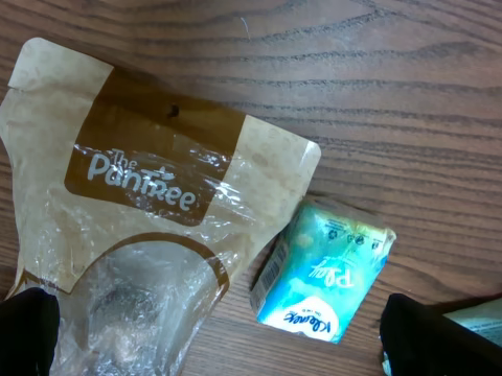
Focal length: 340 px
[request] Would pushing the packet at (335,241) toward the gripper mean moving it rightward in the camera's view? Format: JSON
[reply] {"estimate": "no"}
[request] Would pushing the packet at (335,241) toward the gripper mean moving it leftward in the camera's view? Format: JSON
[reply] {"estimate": "yes"}
